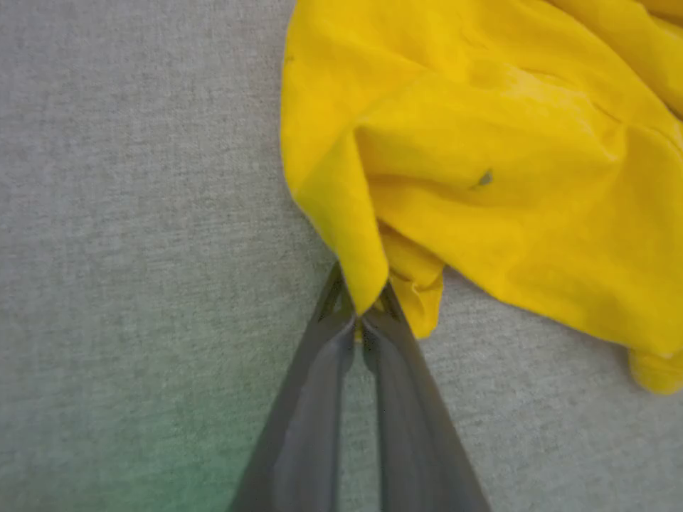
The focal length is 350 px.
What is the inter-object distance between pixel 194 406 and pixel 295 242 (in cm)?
5.0

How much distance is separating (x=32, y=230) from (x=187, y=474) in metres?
0.078

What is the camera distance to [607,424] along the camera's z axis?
97mm

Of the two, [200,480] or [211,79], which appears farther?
[211,79]

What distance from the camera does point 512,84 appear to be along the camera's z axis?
0.100 m

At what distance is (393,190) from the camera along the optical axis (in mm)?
90

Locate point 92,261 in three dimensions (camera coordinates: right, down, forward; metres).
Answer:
(-0.068, 0.001, 0.094)

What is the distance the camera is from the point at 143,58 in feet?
0.358

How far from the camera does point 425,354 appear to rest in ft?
0.316

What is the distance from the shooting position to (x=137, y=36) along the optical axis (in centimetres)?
11.1

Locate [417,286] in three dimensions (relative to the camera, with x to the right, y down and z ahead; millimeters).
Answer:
(21, 8, 97)

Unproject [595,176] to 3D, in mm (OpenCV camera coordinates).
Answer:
(73, -23, 96)

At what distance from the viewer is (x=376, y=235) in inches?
3.13

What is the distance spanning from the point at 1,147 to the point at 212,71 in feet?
0.220

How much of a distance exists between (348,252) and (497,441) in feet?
0.219

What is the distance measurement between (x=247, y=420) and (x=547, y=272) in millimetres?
92

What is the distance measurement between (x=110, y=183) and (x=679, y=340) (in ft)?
0.526

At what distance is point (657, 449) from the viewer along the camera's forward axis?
9.8cm

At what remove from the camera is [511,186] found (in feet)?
0.292
